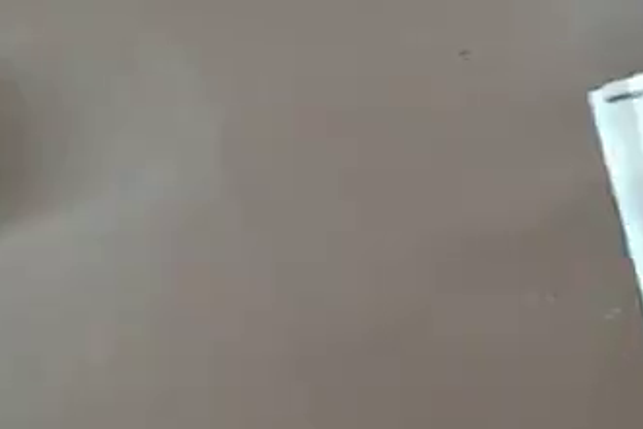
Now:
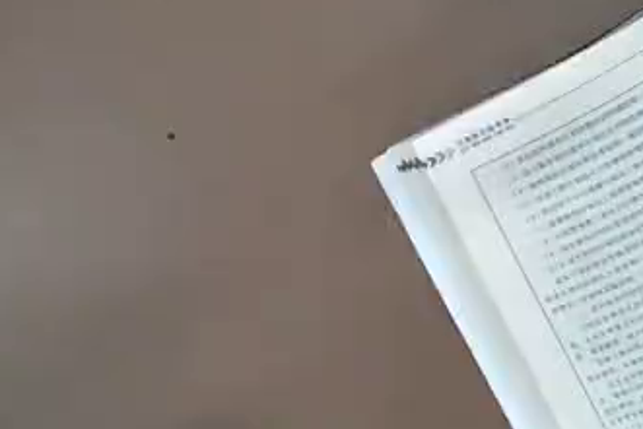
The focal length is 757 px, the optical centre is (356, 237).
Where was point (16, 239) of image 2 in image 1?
[340, 98]
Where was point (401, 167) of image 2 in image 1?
[608, 100]
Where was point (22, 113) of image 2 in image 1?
[367, 14]
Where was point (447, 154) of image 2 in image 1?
out of view
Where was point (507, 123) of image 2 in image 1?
out of view
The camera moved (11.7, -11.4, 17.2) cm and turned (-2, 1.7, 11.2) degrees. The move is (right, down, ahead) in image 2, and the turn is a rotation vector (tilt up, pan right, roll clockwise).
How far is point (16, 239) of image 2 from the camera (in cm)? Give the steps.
In image 1: (340, 98)
Lens distortion: small
Without the rotation = (340, 98) rotated by (2, -1.7, -11.2) degrees = (288, 78)
Shift in x = 288 - 16 = 272 px
Pixels from centre = 288 - 356 = -68 px
Depth = (focal length * move right - pixels from centre * move ahead) / shift = (757 * 11.7 - (-68) * 17.2) / 272 = (8856.9 - (-1169.6)) / 272 = 10026.5 / 272 = 36.9 cm
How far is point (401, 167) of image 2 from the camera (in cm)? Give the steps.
In image 1: (608, 100)
Lens distortion: small
Without the rotation = (608, 100) rotated by (2, -1.7, -11.2) degrees = (552, 30)
Shift in x = 552 - 401 = 151 px
Pixels from centre = 552 - 356 = 196 px
Depth = (focal length * move right - pixels from centre * move ahead) / shift = (757 * 11.7 - 196 * 17.2) / 151 = (8856.9 - 3371.2) / 151 = 5485.7 / 151 = 36.3 cm
